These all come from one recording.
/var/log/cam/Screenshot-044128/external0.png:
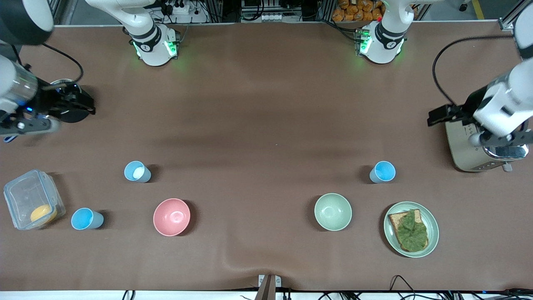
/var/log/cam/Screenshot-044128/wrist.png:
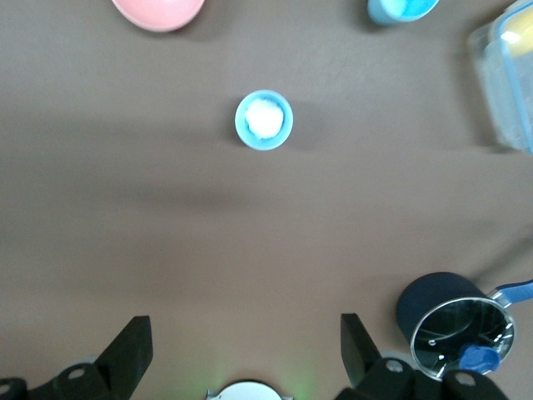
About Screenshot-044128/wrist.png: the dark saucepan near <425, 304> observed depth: 53.7cm
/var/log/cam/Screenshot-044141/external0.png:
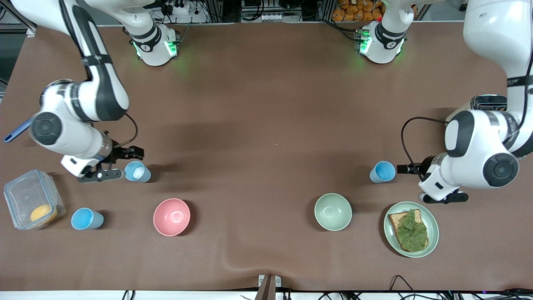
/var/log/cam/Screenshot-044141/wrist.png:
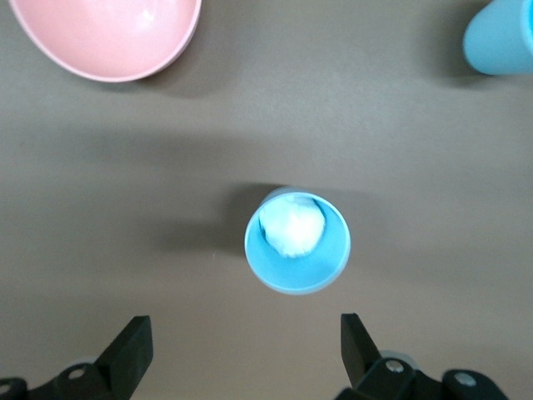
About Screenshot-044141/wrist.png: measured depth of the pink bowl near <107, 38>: 26.2cm
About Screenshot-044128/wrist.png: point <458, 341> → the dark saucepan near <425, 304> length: 14.4cm
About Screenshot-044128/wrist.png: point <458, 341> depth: 59.9cm
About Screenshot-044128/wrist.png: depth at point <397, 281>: 59.1cm
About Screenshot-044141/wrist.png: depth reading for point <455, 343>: 34.0cm
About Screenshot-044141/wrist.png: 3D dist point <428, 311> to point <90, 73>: 37.8cm
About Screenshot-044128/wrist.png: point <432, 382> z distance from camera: 10.3cm
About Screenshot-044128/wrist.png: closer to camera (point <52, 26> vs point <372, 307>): point <52, 26>
